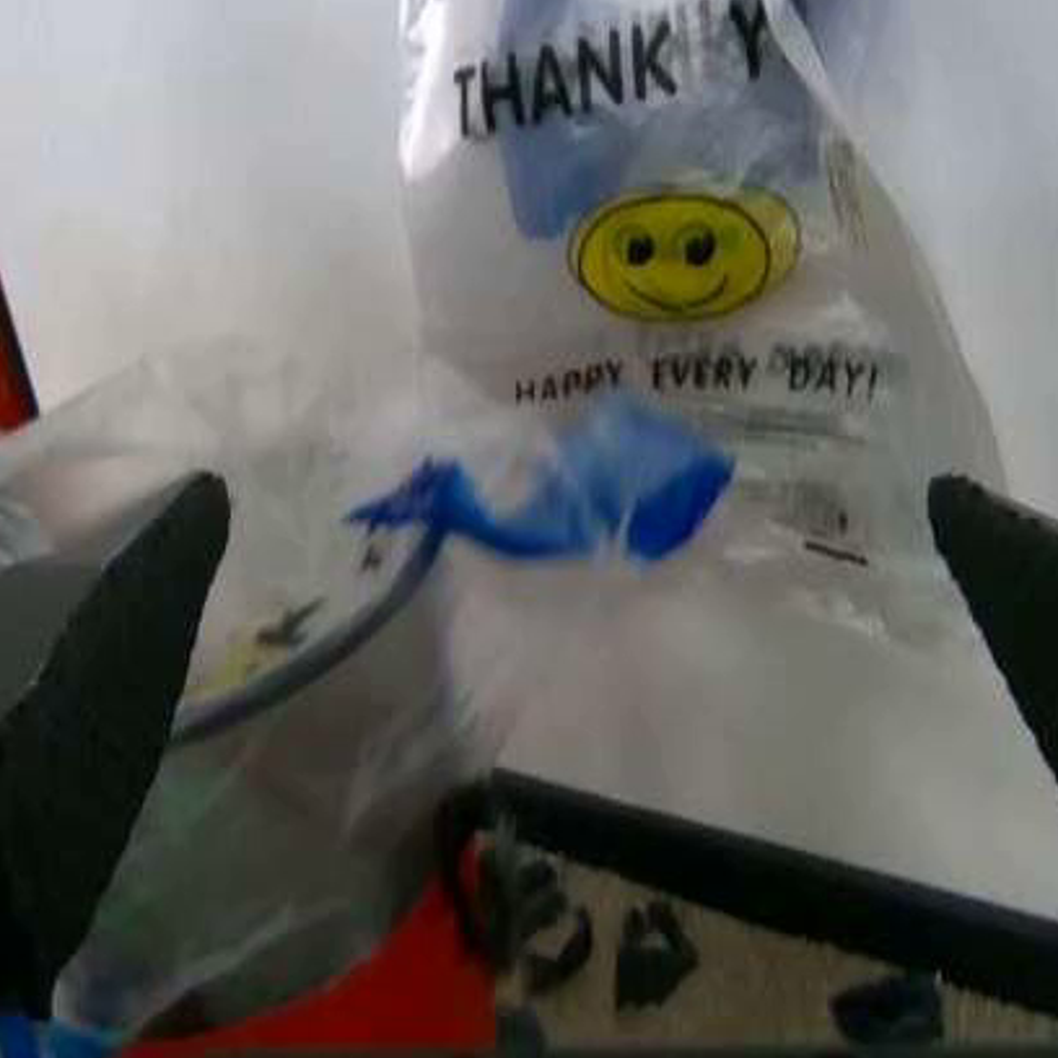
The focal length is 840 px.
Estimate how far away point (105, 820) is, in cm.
8.6
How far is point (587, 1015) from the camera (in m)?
0.56
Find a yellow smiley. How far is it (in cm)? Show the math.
Location: (654, 255)
Edge pixels: (571, 256), (797, 256)
Span in pixels = 797 - 571 = 226 px
Real span ≈ 12.3 cm
Depth = focal length × real span / span in pixels = 840 × 12.3 / 226 = 45.7 cm
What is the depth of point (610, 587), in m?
0.57
